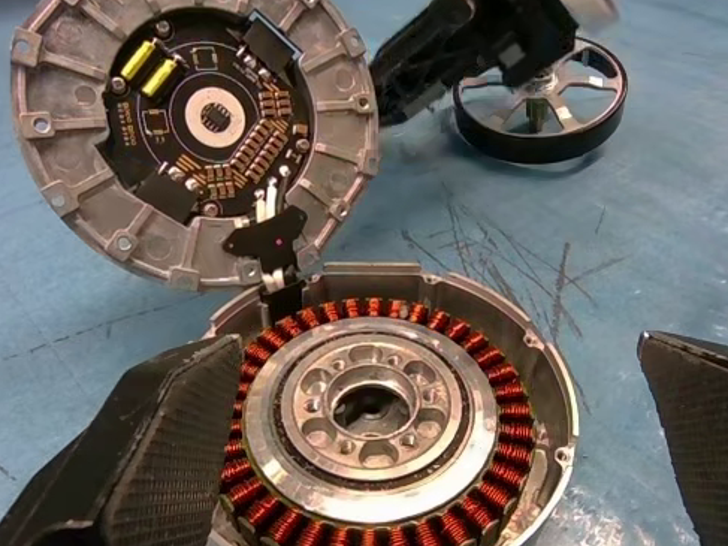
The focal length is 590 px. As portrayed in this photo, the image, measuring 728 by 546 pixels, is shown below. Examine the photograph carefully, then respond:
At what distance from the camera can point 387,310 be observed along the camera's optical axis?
16.6 cm

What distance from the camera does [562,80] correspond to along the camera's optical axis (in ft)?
0.921

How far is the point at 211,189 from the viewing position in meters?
0.160

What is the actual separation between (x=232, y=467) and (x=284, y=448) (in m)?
0.012

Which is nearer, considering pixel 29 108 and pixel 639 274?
pixel 29 108

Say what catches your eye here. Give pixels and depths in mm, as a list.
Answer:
- motor housing (389, 449): 132 mm
- lid (193, 114): 157 mm
- spoked rotor (540, 96): 278 mm

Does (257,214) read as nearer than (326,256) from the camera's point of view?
Yes

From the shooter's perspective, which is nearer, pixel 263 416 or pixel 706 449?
pixel 706 449

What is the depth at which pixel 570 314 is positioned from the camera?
0.199 m

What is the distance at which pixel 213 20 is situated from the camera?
0.157 meters

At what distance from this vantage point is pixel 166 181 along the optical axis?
15.4 centimetres

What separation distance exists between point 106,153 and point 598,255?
172 mm

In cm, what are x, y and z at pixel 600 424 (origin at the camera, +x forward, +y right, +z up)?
(16.6, 6.9, -4.4)

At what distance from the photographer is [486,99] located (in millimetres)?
297

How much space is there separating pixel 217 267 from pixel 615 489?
12.1 centimetres

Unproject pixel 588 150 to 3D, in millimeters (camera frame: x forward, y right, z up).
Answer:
(270, 104, 57)

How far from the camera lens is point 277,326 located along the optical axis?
162mm

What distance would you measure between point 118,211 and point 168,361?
74mm
